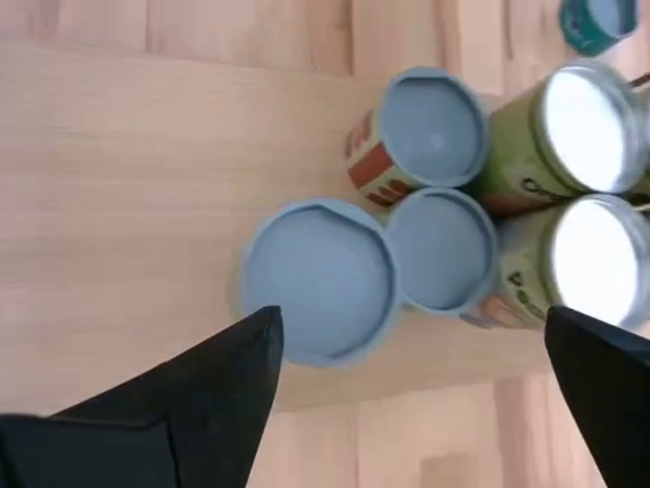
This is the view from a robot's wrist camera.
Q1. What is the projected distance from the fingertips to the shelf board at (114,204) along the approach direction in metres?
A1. 0.117 meters

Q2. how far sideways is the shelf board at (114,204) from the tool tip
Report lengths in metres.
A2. left 0.144 meters

